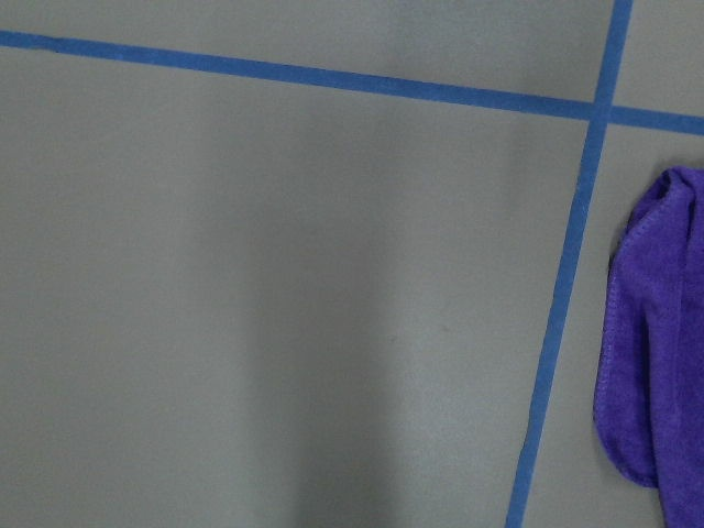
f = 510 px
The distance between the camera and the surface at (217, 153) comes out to 31.5cm.
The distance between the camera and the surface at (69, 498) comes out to 35.7cm.
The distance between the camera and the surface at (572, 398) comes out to 30.7cm.
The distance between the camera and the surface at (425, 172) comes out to 30.1cm.
